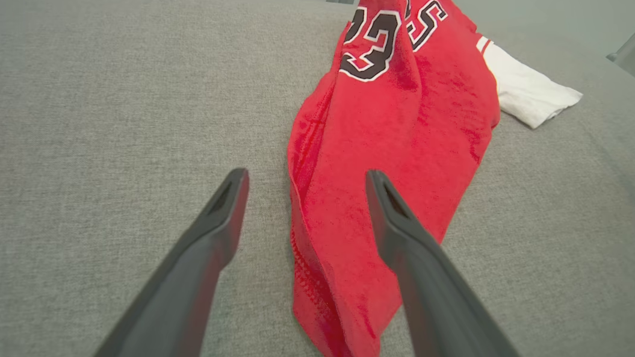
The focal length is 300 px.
Find the real distance, not the image one, between point <121, 10> and point <179, 98>. Use millimetres. Leave out the unit.

160

What's the camera depth reading for point <61, 327>? Use millimetres. Leave out the unit.

122

Looking at this photo, what's the depth of point <179, 98>? Use millimetres. Leave out the unit.

206

What's the depth of point <367, 25> in this frame? Use millimetres. Leave out the unit.

261

